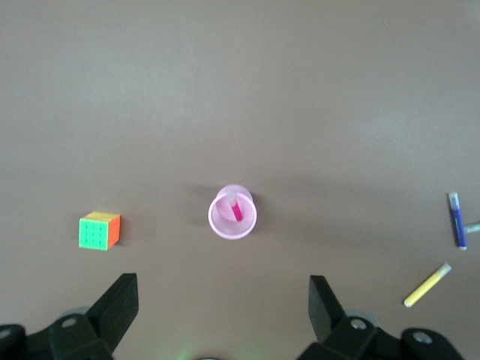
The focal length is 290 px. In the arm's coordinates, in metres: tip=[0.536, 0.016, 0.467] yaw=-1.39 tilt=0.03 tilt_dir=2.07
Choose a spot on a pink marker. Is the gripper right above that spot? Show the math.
Pink marker: at (229, 193)
Spot straight below the gripper: (243, 194)
Gap right in the image ≈ -0.027 m
Gap up in the image ≈ 0.006 m
Image right, in the arm's axes = (cos(yaw), sin(yaw)) = (cos(-1.39), sin(-1.39)) = (0.180, -0.984)
Image up, in the arm's axes = (-sin(yaw), cos(yaw)) = (0.984, 0.180)
Move = gap right × image right + gap up × image up = -0.027 × (0.180, -0.984) + 0.006 × (0.984, 0.180) = (0.001, 0.028) m
Target = tip + move = (0.536, 0.016) + (0.001, 0.028) = (0.537, 0.044) m
Distance to move = √(0.001² + 0.028²) = 0.028 m
Lined up (within 0.02 m)? 0.028 ≥ 0.02, so no
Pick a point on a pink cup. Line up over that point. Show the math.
Pink cup: at (222, 220)
Spot straight below the gripper: (243, 194)
Gap right in the image ≈ -0.047 m
Gap up in the image ≈ -0.059 m
Image right, in the arm's axes = (cos(yaw), sin(yaw)) = (cos(-1.39), sin(-1.39)) = (0.180, -0.984)
Image up, in the arm's axes = (-sin(yaw), cos(yaw)) = (0.984, 0.180)
Move = gap right × image right + gap up × image up = -0.047 × (0.180, -0.984) + (-0.059) × (0.984, 0.180) = (-0.067, 0.036) m
Target = tip + move = (0.536, 0.016) + (-0.067, 0.036) = (0.469, 0.052) m
Distance to move = √((-0.067)² + 0.036²) = 0.076 m
Lined up before moving (within 0.02 m)? 0.076 ≥ 0.02, so no
